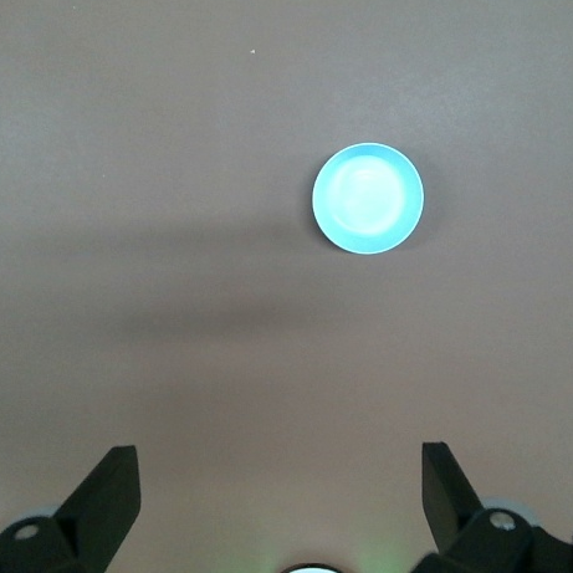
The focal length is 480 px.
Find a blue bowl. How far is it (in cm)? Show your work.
Position in the image: (368, 187)
Edges: (328, 238), (406, 159)
Size in the image = √((406 − 328)² + (238 − 159)²) = 111 px
Physical size ≈ 12.3 cm
Depth = focal length × physical size ÷ size in the image = 480 × 12.3 ÷ 111 = 53.2 cm
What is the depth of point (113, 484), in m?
0.13
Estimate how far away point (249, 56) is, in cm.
52.8
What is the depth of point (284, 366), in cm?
61.5
